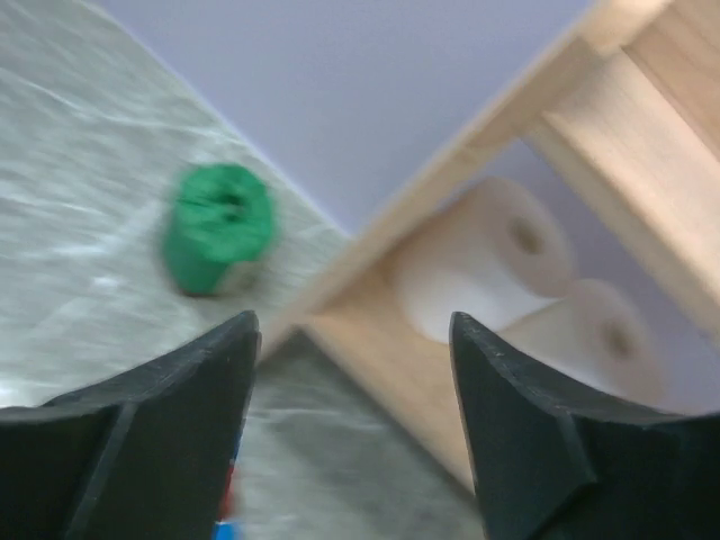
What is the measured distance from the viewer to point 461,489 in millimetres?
581

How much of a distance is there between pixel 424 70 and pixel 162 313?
389 mm

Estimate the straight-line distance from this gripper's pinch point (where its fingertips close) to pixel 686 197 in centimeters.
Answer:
17.6

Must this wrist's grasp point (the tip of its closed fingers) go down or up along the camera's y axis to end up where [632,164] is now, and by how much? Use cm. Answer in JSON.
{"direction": "up", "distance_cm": 6.2}

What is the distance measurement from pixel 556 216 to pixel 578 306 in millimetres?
211

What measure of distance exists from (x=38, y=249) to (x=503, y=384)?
0.505 meters

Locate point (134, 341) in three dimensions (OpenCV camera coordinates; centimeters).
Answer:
(-24.0, 7.6, 45.0)

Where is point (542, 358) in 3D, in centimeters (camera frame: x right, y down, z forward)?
(13.3, 6.9, 33.7)

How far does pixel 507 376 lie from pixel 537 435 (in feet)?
0.067

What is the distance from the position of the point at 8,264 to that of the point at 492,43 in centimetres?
51.9

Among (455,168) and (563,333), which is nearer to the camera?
(455,168)

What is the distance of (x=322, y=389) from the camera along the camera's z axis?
0.540m

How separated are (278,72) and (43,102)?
10.90 inches

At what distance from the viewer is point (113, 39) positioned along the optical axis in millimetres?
607

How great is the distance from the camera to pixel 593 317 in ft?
1.111

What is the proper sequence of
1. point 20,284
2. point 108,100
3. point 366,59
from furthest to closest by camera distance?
point 108,100 > point 366,59 > point 20,284

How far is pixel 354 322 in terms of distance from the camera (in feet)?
1.120

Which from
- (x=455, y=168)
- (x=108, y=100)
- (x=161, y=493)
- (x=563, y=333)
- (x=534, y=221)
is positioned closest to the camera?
(x=161, y=493)

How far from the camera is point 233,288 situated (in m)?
0.518

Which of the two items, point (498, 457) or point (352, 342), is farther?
point (352, 342)

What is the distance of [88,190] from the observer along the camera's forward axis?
1.623 ft

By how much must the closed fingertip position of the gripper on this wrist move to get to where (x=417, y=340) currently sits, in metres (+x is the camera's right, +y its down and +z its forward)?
(0.046, 0.042, 0.220)

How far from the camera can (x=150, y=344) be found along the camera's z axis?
17.99 inches

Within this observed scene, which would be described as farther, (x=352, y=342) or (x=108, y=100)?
(x=108, y=100)

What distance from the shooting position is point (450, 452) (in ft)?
1.108

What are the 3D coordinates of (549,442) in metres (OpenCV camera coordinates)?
(0.027, 0.026, 0.065)

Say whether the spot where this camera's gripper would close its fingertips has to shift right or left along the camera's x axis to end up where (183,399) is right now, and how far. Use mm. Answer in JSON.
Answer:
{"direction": "left", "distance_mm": 33}
